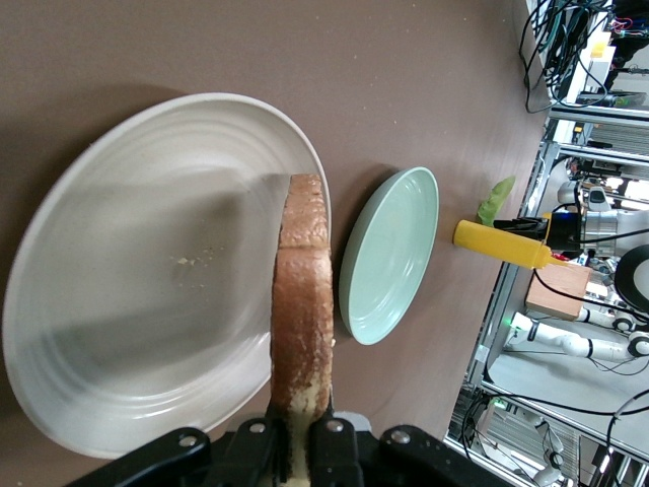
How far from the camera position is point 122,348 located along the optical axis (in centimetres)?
20.2

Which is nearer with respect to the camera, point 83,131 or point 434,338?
point 83,131

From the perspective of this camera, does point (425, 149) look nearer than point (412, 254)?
Yes

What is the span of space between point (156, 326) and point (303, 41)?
7.73 inches

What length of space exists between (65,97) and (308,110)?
155 millimetres

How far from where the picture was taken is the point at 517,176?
1.041 meters

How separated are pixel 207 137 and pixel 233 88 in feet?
0.118

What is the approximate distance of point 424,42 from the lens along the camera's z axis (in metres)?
0.386

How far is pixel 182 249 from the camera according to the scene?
0.216 metres

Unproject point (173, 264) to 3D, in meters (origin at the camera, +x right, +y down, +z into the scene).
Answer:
(-0.084, 0.009, 0.215)

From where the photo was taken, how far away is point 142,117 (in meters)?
0.155

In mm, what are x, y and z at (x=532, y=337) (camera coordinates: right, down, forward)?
(1256, 549, 2393)

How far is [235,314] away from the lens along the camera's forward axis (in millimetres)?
267

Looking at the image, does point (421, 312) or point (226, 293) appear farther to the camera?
point (421, 312)

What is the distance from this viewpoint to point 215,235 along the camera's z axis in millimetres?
233

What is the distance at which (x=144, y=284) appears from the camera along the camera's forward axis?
0.667 ft

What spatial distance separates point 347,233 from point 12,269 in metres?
0.267

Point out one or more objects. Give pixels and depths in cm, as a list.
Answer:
- bread slice (302,304): 11.6 cm
- beige plate (122,254): 18.8 cm
